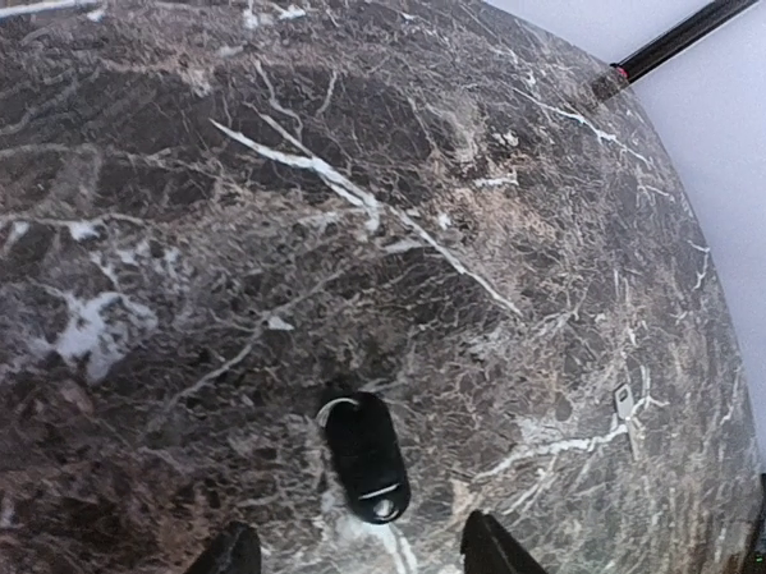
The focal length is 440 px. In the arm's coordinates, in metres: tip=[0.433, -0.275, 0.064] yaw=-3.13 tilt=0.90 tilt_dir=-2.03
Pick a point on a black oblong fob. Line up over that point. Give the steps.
Black oblong fob: pixel (358, 428)
Spot straight below the gripper: (289, 519)
Gap right in the image ≈ 0.024 m
Gap up in the image ≈ 0.032 m
Image right, in the arm's axes = (cos(yaw), sin(yaw)) = (cos(-3.13), sin(-3.13)) = (-1.000, -0.012)
Image up, in the arm's axes = (-sin(yaw), cos(yaw)) = (0.012, -1.000)
Move = gap right × image right + gap up × image up = 0.024 × (-1.000, -0.012) + 0.032 × (0.012, -1.000) = (-0.024, -0.032) m
New position = tip + move = (0.433, -0.275) + (-0.024, -0.032) = (0.409, -0.307) m
Distance to move = √((-0.024)² + (-0.032)²) = 0.040 m
Lined up before moving (within 0.02 m)? 0.040 ≥ 0.02, so no
